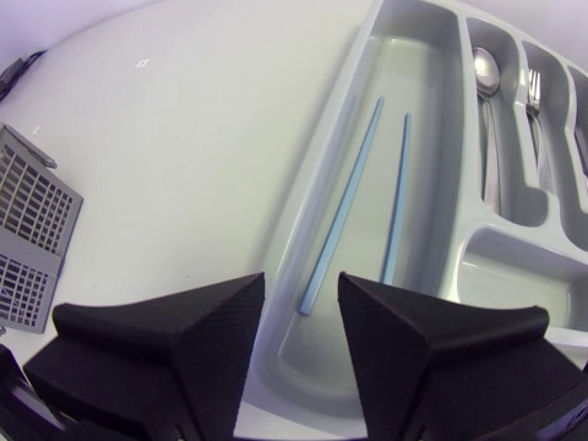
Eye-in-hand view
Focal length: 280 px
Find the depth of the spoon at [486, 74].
Approx. 19.5cm.
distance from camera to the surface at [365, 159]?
Approx. 19.0cm.
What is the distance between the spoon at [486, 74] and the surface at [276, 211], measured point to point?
Approx. 24.1cm.
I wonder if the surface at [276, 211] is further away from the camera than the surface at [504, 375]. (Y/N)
Y.
